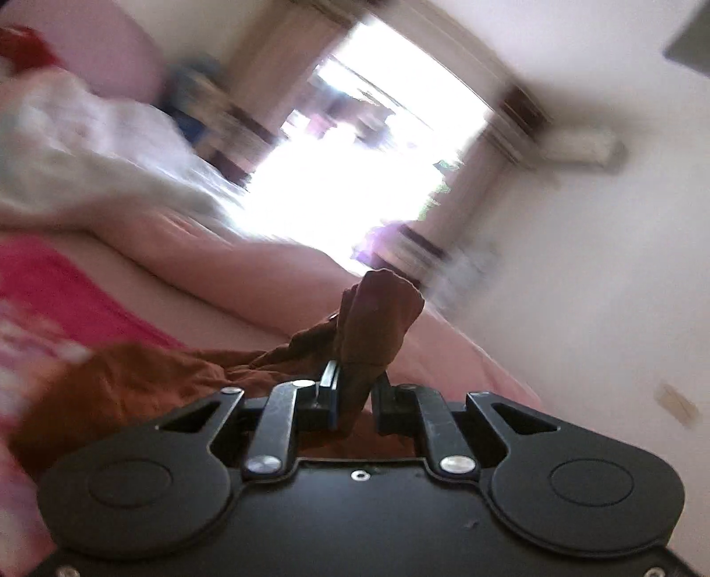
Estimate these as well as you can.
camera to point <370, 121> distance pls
271.4 cm
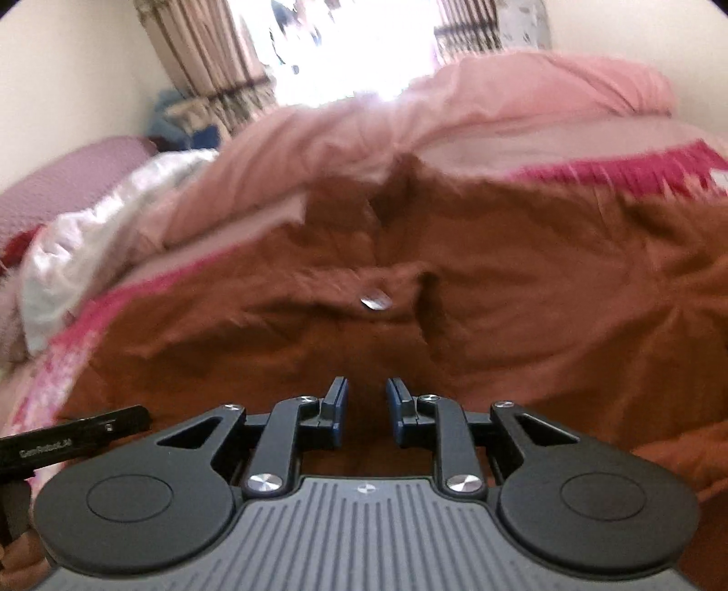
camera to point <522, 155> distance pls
44.9 cm
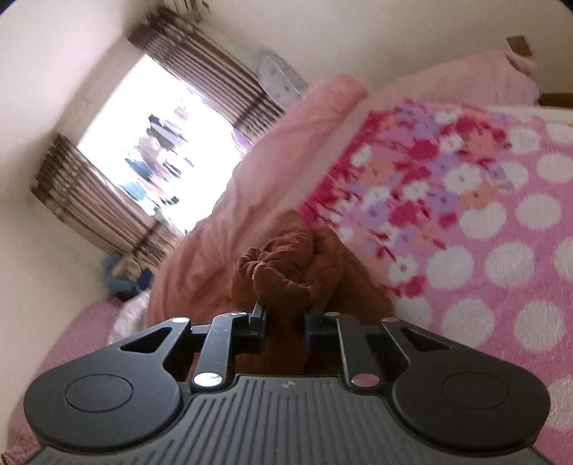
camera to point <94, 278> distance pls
222.7 cm
